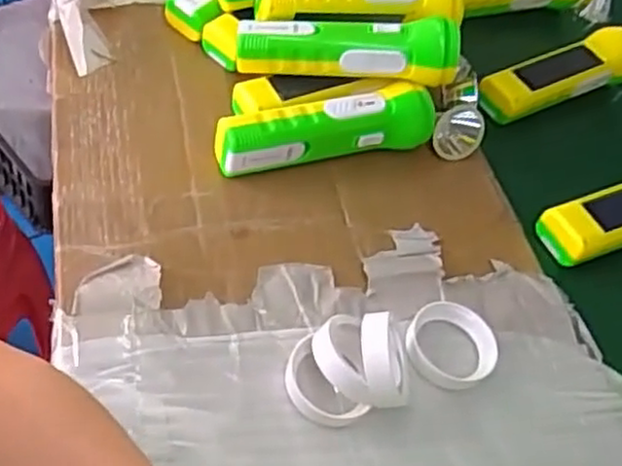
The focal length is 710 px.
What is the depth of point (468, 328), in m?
0.432
